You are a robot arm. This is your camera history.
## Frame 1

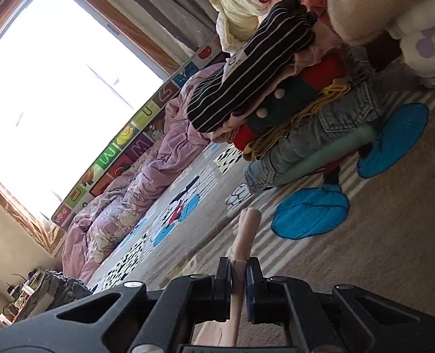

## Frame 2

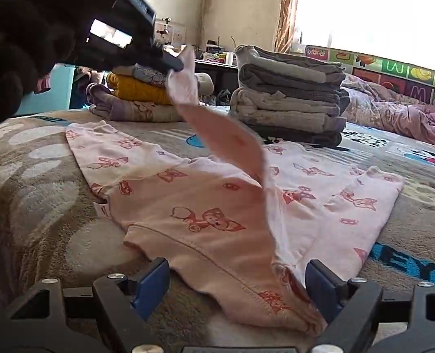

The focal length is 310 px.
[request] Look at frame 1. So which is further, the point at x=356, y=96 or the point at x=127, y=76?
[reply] the point at x=127, y=76
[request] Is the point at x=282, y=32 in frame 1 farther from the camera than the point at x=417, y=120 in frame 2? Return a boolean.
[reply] false
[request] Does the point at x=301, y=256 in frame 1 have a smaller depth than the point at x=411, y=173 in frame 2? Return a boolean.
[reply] true
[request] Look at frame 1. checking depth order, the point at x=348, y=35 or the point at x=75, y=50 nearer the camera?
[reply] the point at x=348, y=35
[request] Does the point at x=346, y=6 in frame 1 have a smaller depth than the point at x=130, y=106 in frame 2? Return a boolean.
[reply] true
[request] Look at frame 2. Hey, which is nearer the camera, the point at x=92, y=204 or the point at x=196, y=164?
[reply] the point at x=92, y=204
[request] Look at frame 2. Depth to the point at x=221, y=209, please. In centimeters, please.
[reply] 24.4 centimetres
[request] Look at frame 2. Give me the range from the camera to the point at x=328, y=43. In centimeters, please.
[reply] 178.8 centimetres
